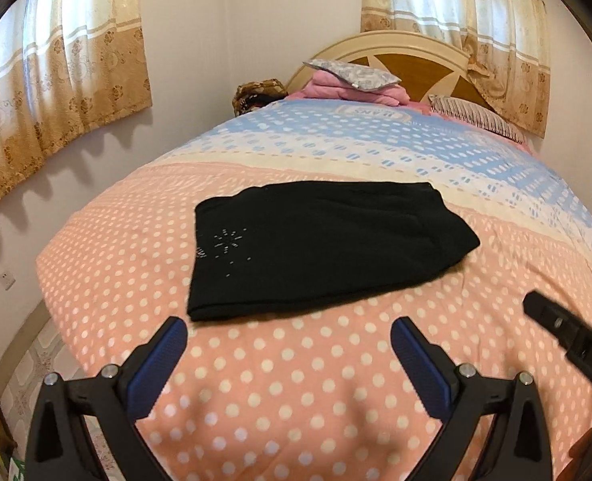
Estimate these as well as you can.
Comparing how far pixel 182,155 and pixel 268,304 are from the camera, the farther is pixel 182,155.
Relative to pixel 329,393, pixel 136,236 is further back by 130 mm.
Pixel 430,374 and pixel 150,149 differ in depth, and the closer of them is pixel 430,374.
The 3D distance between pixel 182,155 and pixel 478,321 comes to 655 mm.
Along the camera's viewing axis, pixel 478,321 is 184 mm out.
